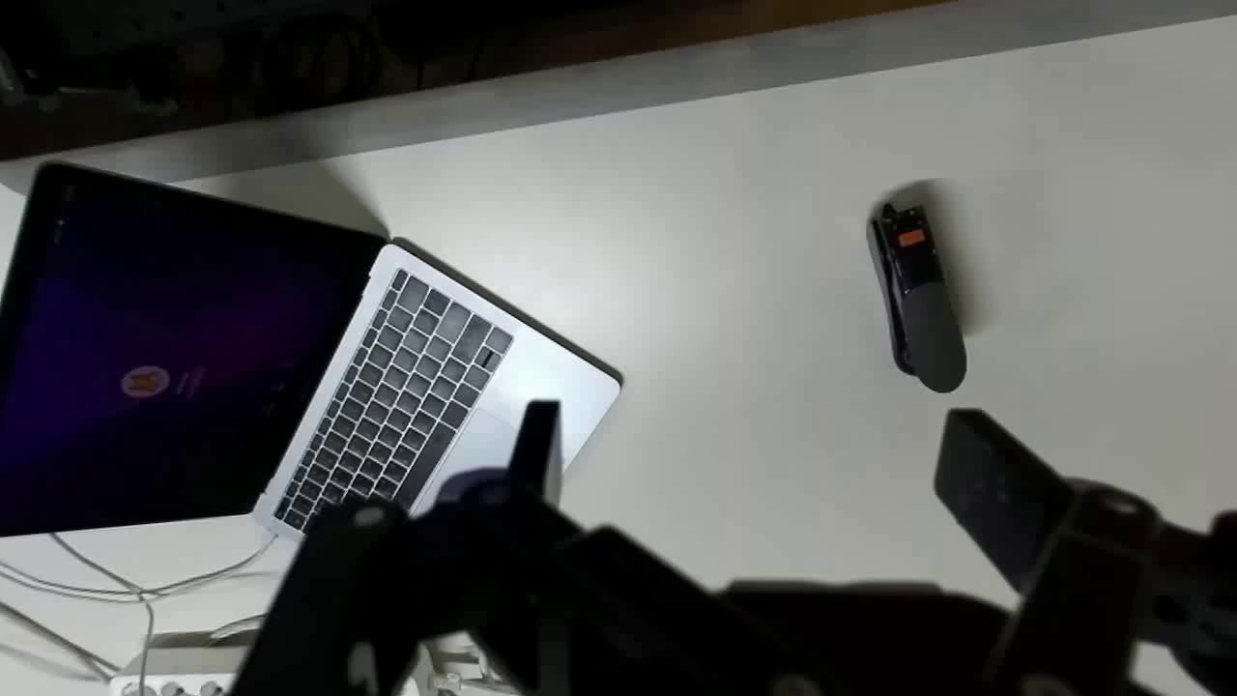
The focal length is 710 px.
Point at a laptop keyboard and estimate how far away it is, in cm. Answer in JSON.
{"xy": [427, 359], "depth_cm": 57.7}
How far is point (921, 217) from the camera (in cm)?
47.4
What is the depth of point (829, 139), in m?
0.500
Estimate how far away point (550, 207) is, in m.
0.533
